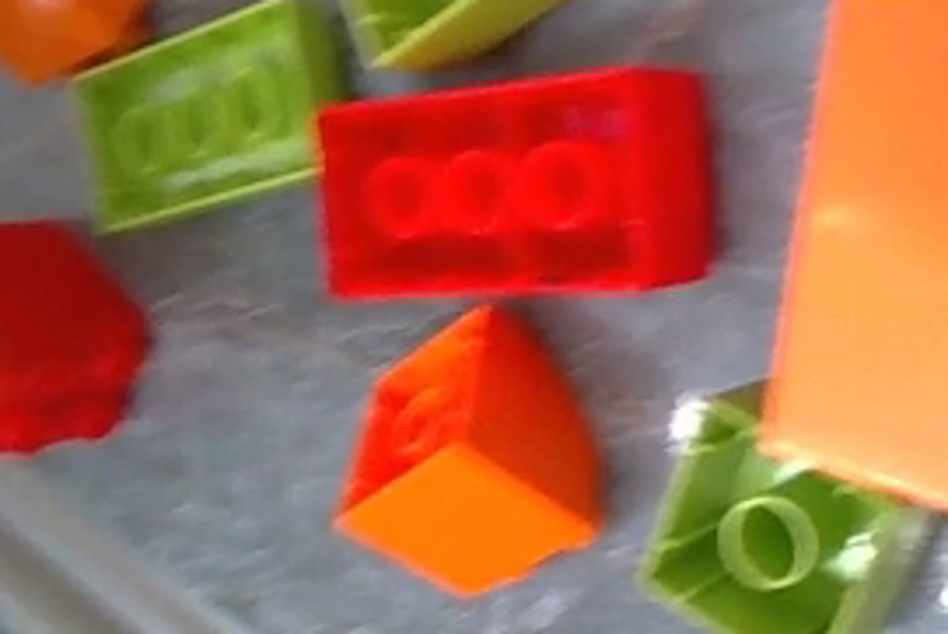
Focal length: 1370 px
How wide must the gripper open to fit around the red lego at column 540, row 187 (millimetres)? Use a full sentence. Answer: Measured across, the red lego at column 540, row 187 comes to 31 mm.
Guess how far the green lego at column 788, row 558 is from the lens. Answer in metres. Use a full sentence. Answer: The distance from the camera to the green lego at column 788, row 558 is 0.191 m.
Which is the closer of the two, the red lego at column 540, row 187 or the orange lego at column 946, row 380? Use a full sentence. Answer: Between the red lego at column 540, row 187 and the orange lego at column 946, row 380, the lens is nearest to the orange lego.
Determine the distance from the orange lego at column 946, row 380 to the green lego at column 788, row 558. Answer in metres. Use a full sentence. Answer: The distance of the orange lego at column 946, row 380 from the green lego at column 788, row 558 is about 0.042 m.
